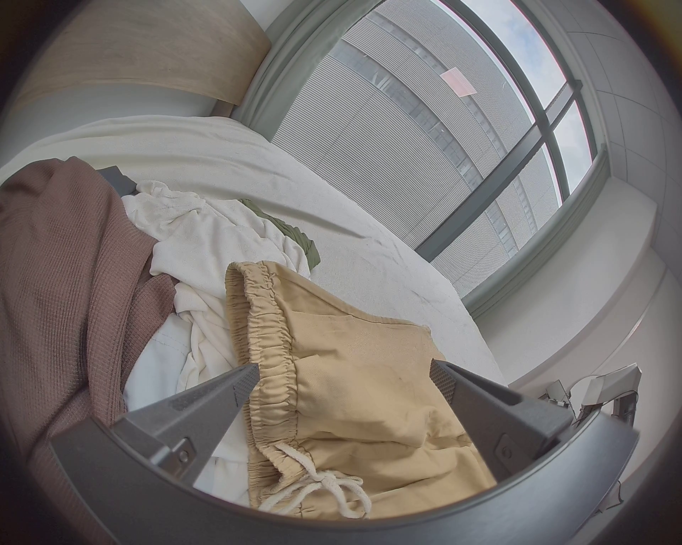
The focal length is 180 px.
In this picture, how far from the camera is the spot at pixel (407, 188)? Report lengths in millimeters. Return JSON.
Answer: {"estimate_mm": 1157}
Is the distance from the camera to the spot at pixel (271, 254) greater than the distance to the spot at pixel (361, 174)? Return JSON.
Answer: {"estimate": false}
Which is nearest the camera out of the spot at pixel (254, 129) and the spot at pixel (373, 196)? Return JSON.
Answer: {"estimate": "spot at pixel (254, 129)"}
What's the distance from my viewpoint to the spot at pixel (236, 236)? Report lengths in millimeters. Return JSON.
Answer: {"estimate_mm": 178}
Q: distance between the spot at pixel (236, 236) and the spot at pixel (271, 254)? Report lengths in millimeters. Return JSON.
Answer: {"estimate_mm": 43}
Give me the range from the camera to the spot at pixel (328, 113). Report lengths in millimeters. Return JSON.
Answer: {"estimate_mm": 858}
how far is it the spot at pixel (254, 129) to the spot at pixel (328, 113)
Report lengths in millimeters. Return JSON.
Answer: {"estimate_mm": 424}
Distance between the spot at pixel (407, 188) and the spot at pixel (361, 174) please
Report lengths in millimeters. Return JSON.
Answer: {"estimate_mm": 337}
